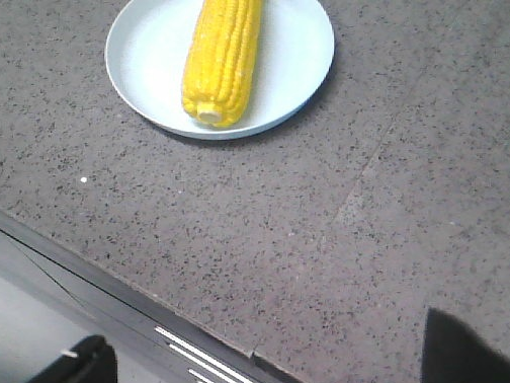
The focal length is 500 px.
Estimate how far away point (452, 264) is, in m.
0.334
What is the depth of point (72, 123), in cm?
39.7
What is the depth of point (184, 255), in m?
0.343
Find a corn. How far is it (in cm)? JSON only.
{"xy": [220, 65], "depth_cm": 35.8}
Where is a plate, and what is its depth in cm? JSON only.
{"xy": [150, 34], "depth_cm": 43.1}
